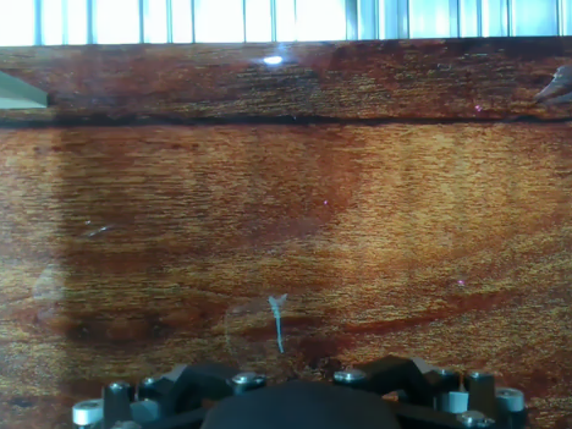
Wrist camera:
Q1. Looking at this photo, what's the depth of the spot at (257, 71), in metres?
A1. Roughly 0.423 m

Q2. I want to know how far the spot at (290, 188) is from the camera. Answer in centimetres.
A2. Roughly 42.3 cm

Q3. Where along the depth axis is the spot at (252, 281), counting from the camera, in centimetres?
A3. Roughly 42.4 cm

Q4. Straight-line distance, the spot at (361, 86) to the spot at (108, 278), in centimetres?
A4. Roughly 24.2 cm

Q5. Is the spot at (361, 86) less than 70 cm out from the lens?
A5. Yes

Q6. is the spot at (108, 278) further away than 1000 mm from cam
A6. No

